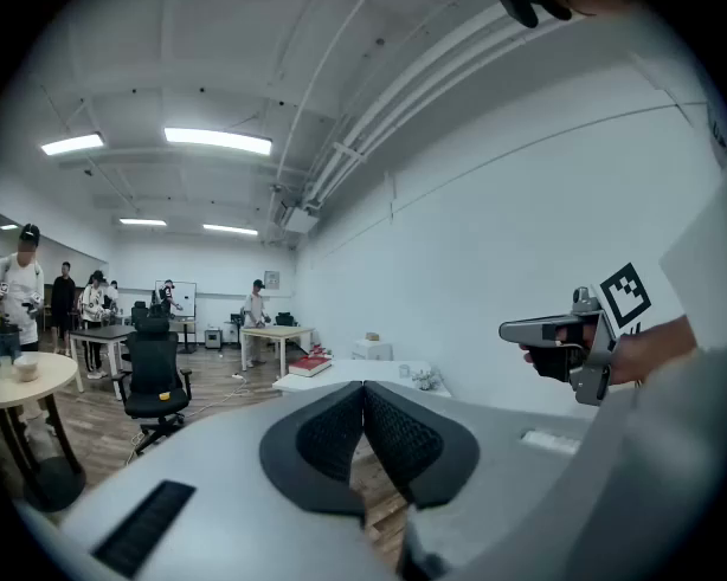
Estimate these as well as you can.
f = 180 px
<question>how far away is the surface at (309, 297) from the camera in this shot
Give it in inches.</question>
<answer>162.2 in</answer>
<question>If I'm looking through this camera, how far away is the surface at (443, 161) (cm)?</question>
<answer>128.2 cm</answer>
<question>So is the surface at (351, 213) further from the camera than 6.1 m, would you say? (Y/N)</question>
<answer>N</answer>
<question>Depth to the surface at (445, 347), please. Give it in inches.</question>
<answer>48.4 in</answer>
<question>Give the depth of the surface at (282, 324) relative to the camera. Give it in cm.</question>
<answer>508.9 cm</answer>
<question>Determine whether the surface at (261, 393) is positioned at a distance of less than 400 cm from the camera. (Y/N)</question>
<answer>Y</answer>
